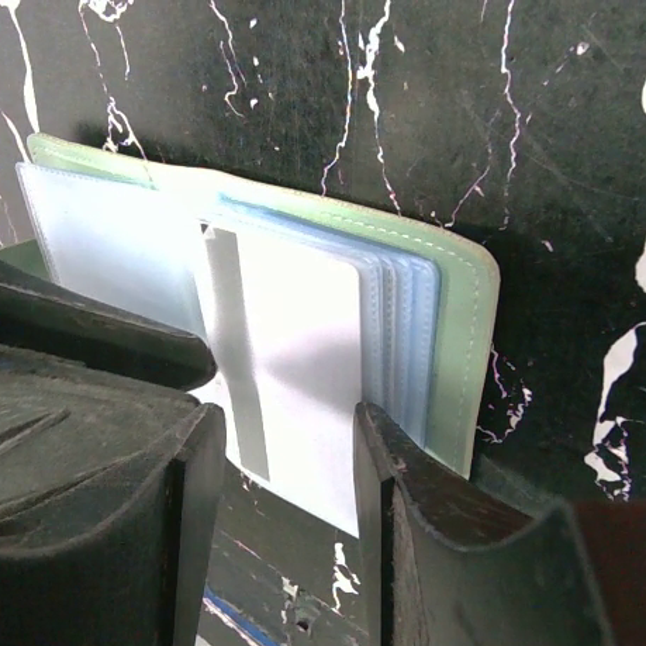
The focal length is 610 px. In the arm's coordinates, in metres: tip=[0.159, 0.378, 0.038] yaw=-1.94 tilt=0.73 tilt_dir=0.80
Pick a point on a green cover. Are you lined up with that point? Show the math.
Green cover: pixel (467, 266)
Going straight down, the gripper lands at: (322, 386)
Offset right in the image ≈ 0.031 m
Offset up in the image ≈ 0.042 m
Image right, in the arm's axes = (cos(yaw), sin(yaw)) = (cos(-1.94), sin(-1.94)) = (-0.361, -0.933)
Image up, in the arm's axes = (-sin(yaw), cos(yaw)) = (0.933, -0.361)
Move = offset right × image right + offset up × image up = 0.031 × (-0.361, -0.933) + 0.042 × (0.933, -0.361) = (0.028, -0.044) m
Goal = tip + move = (0.159, 0.378) + (0.028, -0.044) = (0.187, 0.334) m
Length of the move = √(0.028² + (-0.044)²) = 0.052 m
Lined up (within 0.02 m)? 0.052 ≥ 0.02, so no
